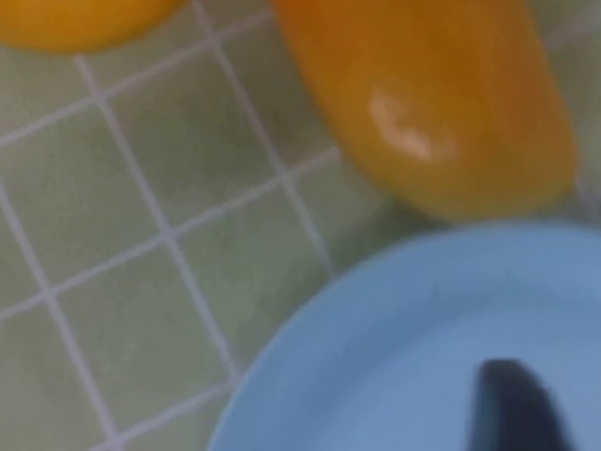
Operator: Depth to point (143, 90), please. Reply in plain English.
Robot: Along the camera's viewing axis, point (143, 90) is 11.8 in out.
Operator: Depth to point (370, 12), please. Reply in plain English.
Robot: Along the camera's viewing axis, point (370, 12) is 10.0 in out.
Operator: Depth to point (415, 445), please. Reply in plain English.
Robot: Along the camera's viewing axis, point (415, 445) is 11.0 in out.
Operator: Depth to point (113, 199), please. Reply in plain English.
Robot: Along the camera's viewing axis, point (113, 199) is 11.6 in out.
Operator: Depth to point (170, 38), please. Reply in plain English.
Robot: Along the camera's viewing axis, point (170, 38) is 11.9 in out.
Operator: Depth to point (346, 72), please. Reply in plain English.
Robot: Along the camera's viewing axis, point (346, 72) is 10.0 in out.
